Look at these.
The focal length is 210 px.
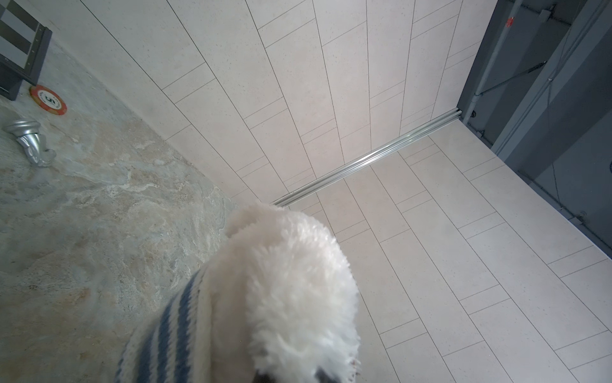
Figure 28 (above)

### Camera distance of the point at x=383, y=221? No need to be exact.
79 cm.

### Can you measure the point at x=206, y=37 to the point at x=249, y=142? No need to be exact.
27 cm.

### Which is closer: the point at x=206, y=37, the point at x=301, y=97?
The point at x=206, y=37.

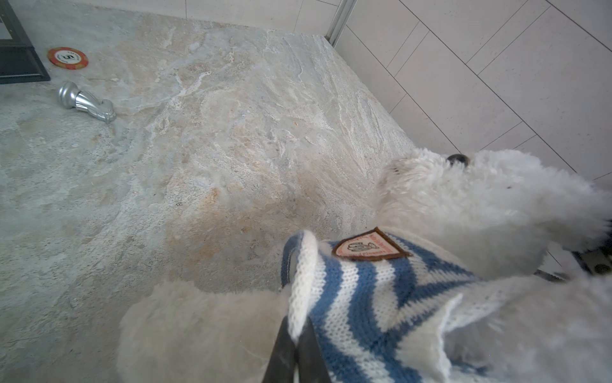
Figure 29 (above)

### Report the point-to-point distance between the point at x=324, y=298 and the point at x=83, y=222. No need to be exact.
26 cm.

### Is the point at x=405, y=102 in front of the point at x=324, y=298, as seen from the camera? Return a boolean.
False

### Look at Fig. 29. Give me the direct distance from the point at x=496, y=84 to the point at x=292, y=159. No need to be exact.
51 cm.

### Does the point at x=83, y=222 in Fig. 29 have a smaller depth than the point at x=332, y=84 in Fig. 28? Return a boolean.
True

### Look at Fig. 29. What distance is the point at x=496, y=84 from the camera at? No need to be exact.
48 cm.

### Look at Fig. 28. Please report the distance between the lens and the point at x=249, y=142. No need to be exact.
68 cm.

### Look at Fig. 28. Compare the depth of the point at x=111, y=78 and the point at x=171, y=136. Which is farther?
The point at x=171, y=136.

